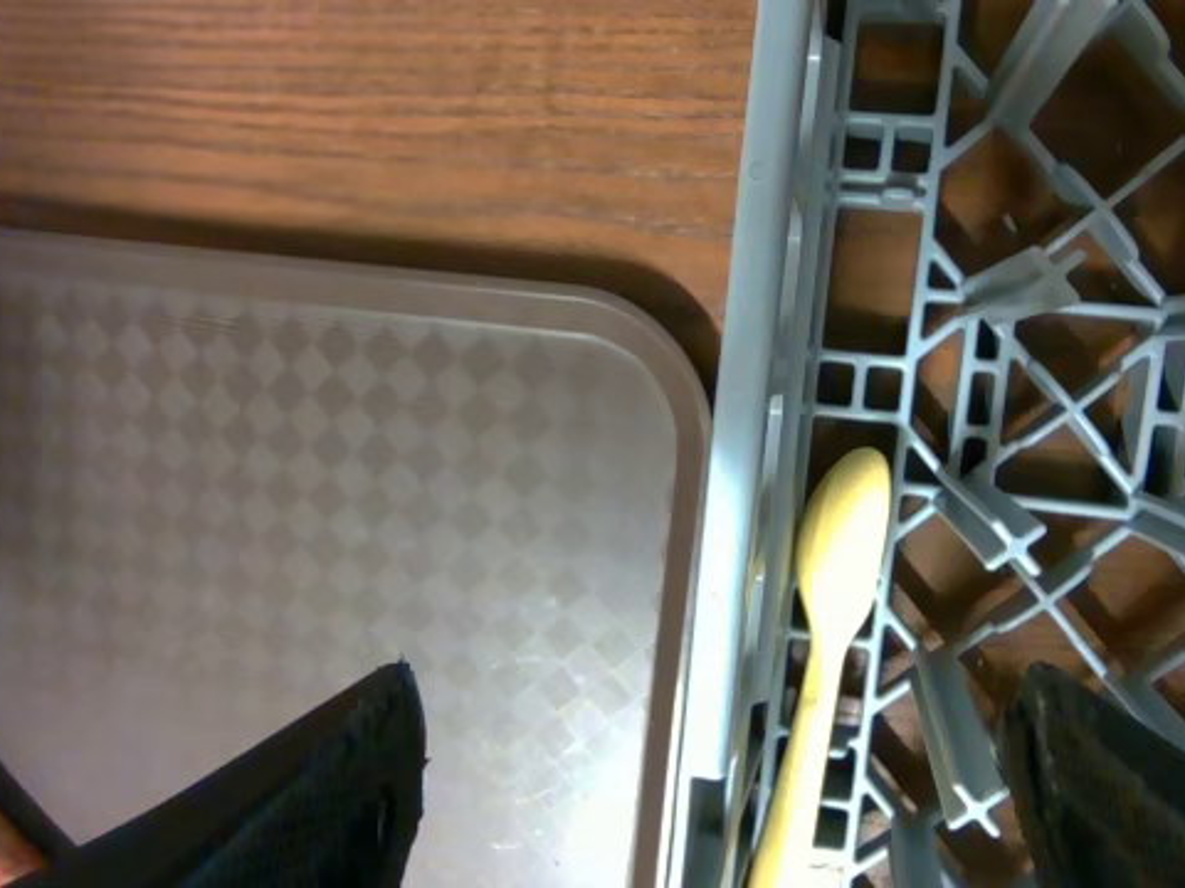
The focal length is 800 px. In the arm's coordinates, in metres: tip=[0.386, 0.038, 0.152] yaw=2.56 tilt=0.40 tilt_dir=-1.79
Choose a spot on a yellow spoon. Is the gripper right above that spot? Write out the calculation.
Yellow spoon: pixel (843, 538)
Where the gripper would land: (755, 603)
Gap right in the image: about 0.018 m
Gap up in the image: about 0.002 m
Image right, in the arm's axes = (cos(yaw), sin(yaw)) = (cos(2.56), sin(2.56)) = (-0.836, 0.549)
Image up, in the arm's axes = (-sin(yaw), cos(yaw)) = (-0.549, -0.836)
Move = gap right * image right + gap up * image up = 0.018 * (-0.836, 0.549) + 0.002 * (-0.549, -0.836) = (-0.016, 0.008) m
New position = tip + move = (0.386, 0.038) + (-0.016, 0.008) = (0.370, 0.046) m
Length of the move = sqrt((-0.016)^2 + 0.008^2) = 0.018 m
Lined up (within 0.02 m)? 0.018 < 0.02, so yes
